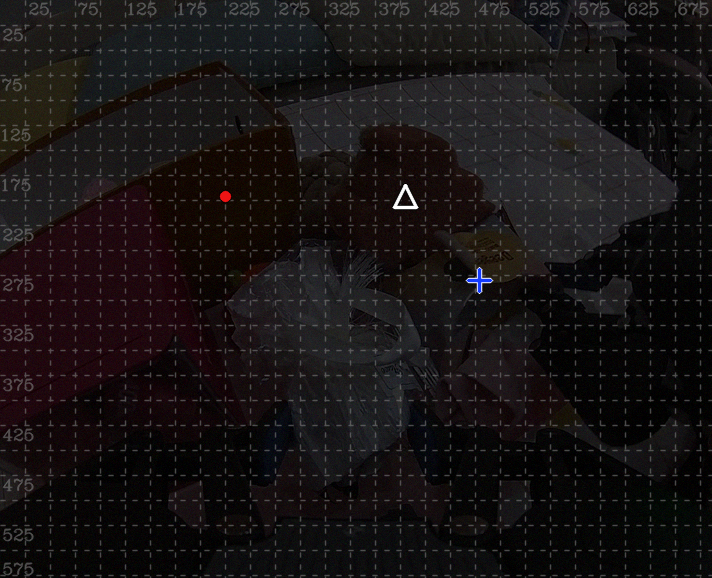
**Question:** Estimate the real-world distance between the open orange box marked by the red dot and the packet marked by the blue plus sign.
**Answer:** Looks like 6.1 inches.

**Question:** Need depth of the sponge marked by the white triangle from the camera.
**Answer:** I'd estimate 7.9 inches.

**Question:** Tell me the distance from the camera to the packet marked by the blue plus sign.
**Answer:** Somewhere near 8.1 inches.

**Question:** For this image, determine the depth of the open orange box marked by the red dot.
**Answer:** It's 8.8 inches away.

